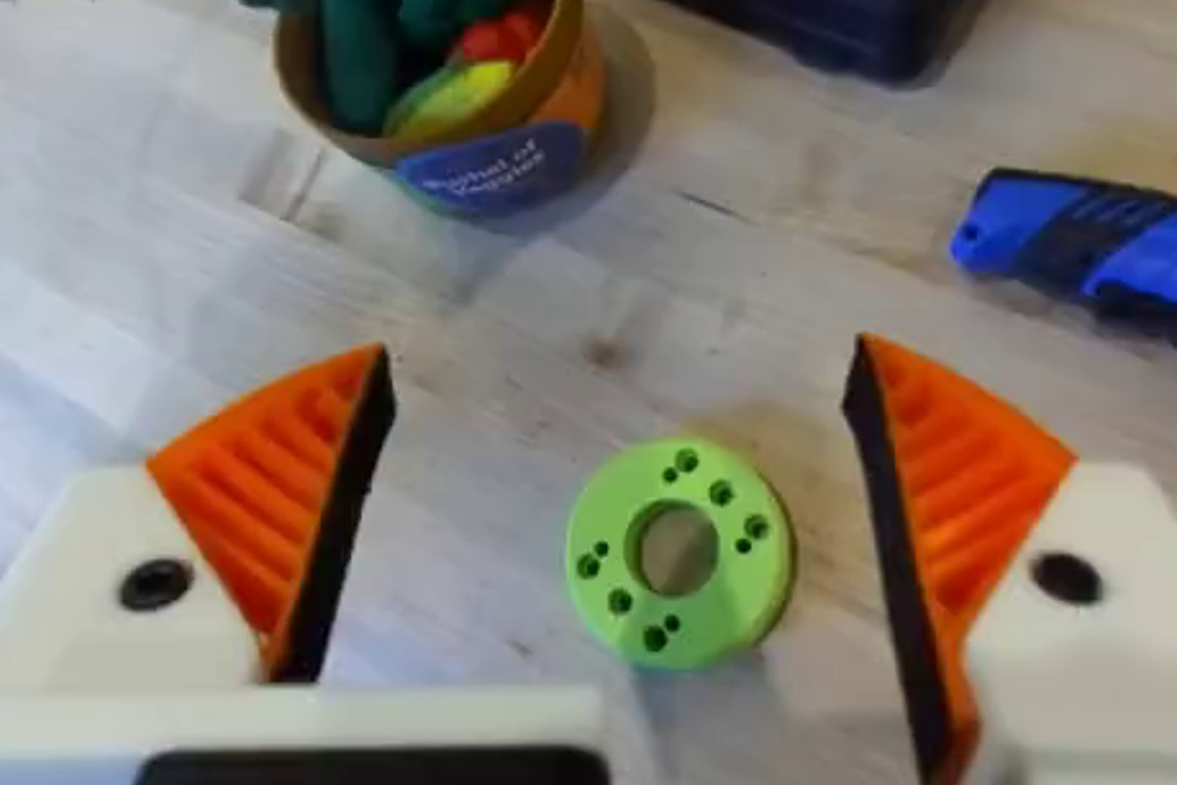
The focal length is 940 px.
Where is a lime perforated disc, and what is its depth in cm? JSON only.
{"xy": [678, 552], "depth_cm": 37.8}
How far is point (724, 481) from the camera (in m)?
0.369
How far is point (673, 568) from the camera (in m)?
0.376
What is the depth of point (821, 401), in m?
0.387
